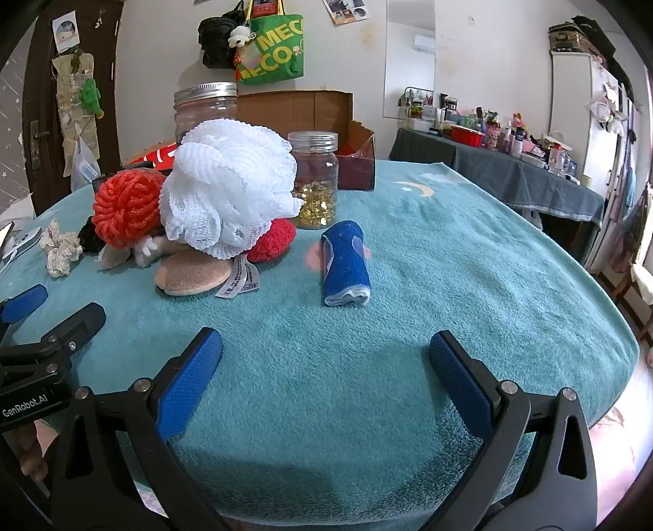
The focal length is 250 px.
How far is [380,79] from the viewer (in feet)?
3.566

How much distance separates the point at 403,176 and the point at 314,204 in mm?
245

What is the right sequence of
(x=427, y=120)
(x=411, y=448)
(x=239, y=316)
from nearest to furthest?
(x=411, y=448)
(x=239, y=316)
(x=427, y=120)

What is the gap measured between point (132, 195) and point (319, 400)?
17.0 centimetres

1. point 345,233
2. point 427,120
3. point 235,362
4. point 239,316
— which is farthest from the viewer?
point 427,120

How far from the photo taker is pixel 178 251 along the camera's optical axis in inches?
6.29

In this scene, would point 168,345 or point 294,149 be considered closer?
point 168,345

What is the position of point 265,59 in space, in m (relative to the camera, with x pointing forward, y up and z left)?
(0.877, 0.937, 0.274)

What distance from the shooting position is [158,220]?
0.155 m

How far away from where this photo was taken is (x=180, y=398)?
0.065 meters

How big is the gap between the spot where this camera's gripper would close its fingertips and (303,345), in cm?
2.1

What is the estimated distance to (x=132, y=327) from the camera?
0.357 ft

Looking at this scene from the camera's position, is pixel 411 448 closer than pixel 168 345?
Yes

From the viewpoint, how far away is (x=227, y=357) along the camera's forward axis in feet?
0.337

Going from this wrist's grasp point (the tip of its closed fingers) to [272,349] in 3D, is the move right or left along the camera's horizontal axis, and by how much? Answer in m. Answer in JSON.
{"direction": "left", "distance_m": 0.025}

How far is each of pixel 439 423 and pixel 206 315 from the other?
4.86 inches

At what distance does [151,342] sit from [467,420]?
0.474ft

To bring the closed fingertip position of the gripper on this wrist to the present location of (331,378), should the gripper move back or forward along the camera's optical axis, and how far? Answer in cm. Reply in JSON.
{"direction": "back", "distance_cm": 3.3}

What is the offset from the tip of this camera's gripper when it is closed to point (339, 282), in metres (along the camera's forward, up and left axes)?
(0.004, 0.025, -0.007)

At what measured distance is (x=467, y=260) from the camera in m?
0.173

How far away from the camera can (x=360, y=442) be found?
7.2cm

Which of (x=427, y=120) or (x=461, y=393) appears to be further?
(x=427, y=120)

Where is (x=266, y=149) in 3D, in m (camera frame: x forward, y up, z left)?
(0.121, 0.059, 0.030)

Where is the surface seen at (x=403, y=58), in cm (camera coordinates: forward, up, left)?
(100.4, 111.6, -43.9)

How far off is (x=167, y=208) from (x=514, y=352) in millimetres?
198

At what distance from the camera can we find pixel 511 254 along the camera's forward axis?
182 mm

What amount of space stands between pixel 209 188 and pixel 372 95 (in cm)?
138.9
